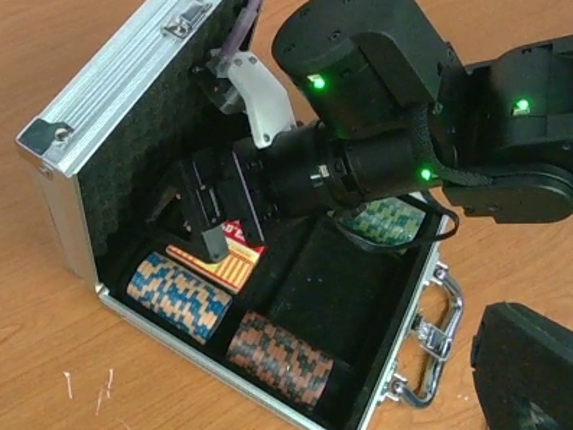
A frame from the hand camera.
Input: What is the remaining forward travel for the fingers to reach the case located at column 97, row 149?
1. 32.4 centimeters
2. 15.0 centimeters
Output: 2. 15.0 centimeters
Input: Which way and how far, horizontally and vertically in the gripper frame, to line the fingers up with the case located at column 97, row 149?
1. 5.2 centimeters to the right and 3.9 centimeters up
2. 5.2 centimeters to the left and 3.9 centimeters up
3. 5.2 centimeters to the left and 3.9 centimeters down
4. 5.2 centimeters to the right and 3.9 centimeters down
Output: 3. 5.2 centimeters to the left and 3.9 centimeters down
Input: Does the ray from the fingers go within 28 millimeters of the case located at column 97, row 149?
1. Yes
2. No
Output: 2. No
